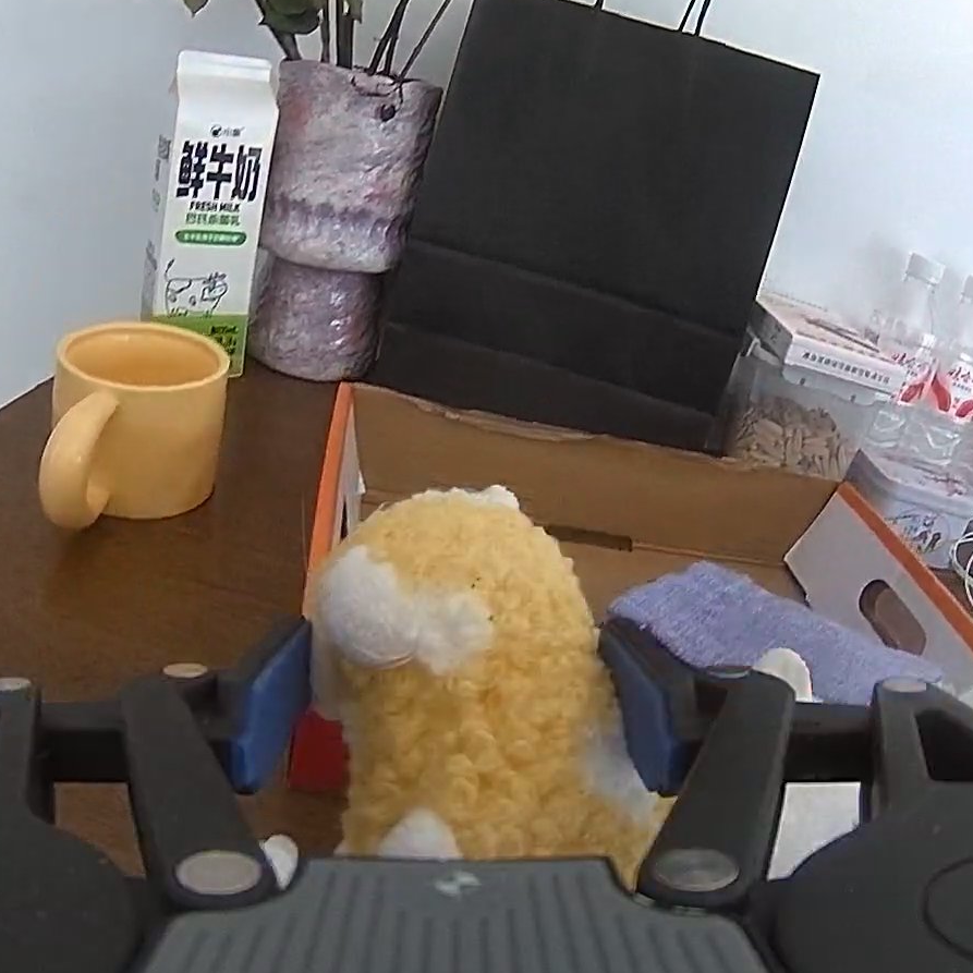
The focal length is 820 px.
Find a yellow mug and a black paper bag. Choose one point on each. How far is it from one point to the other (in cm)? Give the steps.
Yellow mug: pixel (138, 422), depth ≈ 37.6 cm
Black paper bag: pixel (596, 231), depth ≈ 55.9 cm
Gap in the image plane ≈ 28.8 cm
Depth gap = 55.9 − 37.6 = 18.3 cm
Straight-line distance = √(gap in the image plane² + depth gap²) = √(28.8² + 18.3²) = 34.1 cm
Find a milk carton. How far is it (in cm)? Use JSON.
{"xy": [209, 209], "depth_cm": 53.0}
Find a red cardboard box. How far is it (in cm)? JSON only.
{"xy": [917, 585], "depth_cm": 39.8}
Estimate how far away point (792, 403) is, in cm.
58.2
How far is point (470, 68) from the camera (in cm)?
53.2
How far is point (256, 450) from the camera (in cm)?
50.6
